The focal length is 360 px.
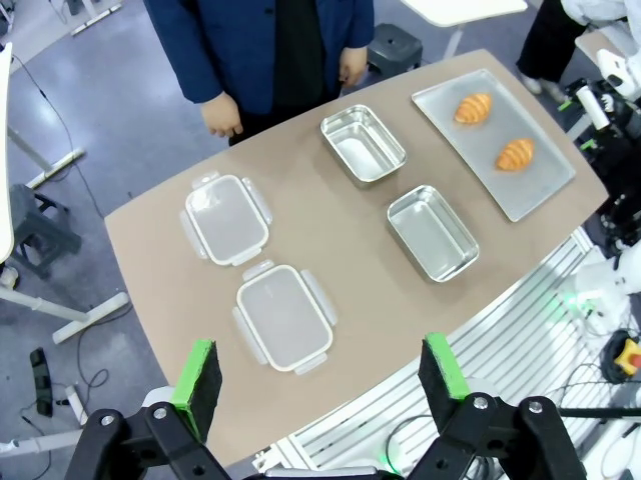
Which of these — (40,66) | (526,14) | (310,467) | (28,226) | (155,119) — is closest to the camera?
(310,467)

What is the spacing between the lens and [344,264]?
717 mm

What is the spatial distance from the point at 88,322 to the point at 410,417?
4.943 ft

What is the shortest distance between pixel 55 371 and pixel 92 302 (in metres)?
0.440

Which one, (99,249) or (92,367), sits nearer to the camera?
(92,367)

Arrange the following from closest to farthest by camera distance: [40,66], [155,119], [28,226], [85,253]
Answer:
1. [28,226]
2. [85,253]
3. [155,119]
4. [40,66]

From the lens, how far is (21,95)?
2006 millimetres

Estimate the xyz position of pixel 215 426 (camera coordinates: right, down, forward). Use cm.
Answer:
(-19.6, 34.0, 60.5)

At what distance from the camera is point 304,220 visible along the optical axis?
74.6 cm

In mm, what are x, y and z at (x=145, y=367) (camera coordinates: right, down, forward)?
(-801, 561, 1473)

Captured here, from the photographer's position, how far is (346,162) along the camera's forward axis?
2.413 feet

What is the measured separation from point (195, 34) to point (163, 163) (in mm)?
1343

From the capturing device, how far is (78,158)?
181.9cm

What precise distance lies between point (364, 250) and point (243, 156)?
34.2 centimetres

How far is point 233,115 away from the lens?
0.805 m

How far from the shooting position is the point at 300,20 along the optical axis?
0.635 meters

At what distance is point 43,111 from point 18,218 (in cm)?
127.0

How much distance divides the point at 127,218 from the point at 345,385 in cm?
58.3

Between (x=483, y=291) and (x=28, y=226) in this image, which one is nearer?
(x=483, y=291)

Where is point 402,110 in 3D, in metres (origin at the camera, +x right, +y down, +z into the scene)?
(0.205, -0.339, 0.854)

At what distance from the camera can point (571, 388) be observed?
76.3 centimetres

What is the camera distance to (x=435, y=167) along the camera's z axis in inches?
31.51
